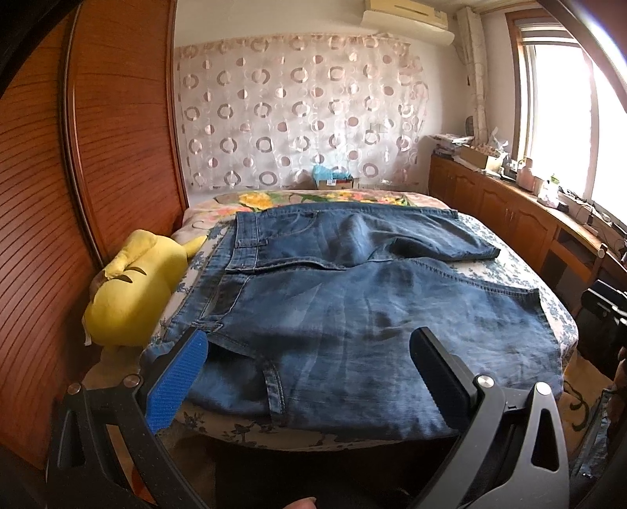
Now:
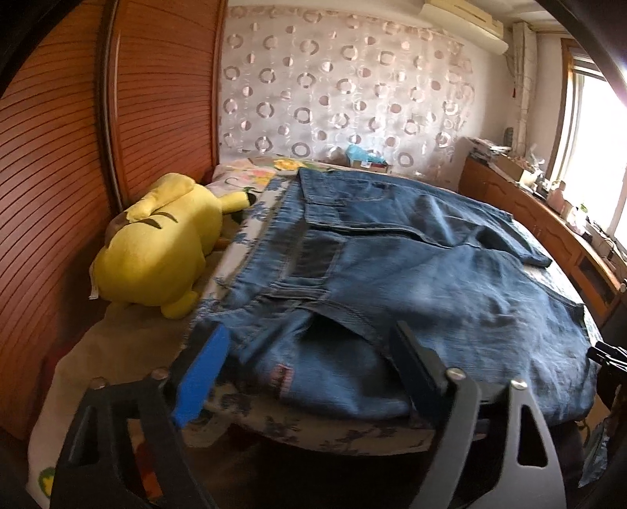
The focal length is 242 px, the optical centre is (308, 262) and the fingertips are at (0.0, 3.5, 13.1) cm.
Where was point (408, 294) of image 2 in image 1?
[277, 321]
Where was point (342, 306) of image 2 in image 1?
[224, 335]
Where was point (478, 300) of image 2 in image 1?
[362, 316]
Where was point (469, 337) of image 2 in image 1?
[346, 352]
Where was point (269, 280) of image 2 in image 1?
[193, 319]
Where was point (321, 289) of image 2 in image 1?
[218, 323]
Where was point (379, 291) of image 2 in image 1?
[254, 321]
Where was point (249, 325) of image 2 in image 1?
[171, 352]
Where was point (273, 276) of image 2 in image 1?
[197, 315]
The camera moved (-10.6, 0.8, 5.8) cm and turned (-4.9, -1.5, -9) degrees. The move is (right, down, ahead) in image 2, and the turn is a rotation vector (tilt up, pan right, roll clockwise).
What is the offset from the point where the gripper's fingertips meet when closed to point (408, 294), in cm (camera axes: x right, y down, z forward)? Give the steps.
Match in image 1: (277, 321)
Lens distortion: small
With the camera's turn undone = (277, 321) rotated by (4.9, 1.5, 9) degrees = (277, 294)
Parallax in x = 277 - 408 = -131 px
Pixels from centre = 277 - 308 = -31 px
Depth = (focal length * move right - pixels from centre * move ahead) / parallax = (242 * (-10.6) - (-31) * 5.8) / (-131) = (-2565.2 - (-179.8)) / (-131) = -2385.4 / (-131) = 18.2 cm
Right of the camera ~ 8.0 cm
Down from the camera ~ 2.6 cm
From the fingertips = (right, down, depth) - fingertips = (8.0, 2.6, 18.2) - (0.0, 3.5, 13.1) = (8.0, -0.9, 5.1) cm
Would closing now pinch that exact spot? no
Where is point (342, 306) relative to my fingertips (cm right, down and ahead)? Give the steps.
Match in image 1: (224, 335)
Lens distortion: too large to triangulate
Depth ~ 17.0 cm
Right of the camera = (x - centre x) * depth / focal length = (342 - 308) * 17.0 / 242 = 2.4 cm
Down from the camera = (y - centre y) * depth / focal length = (306 - 262) * 17.0 / 242 = 3.1 cm
From the fingertips = (right, down, depth) - fingertips = (2.4, 3.1, 17.0) - (0.0, 3.5, 13.1) = (2.4, -0.4, 3.9) cm
Would closing now pinch that exact spot? no
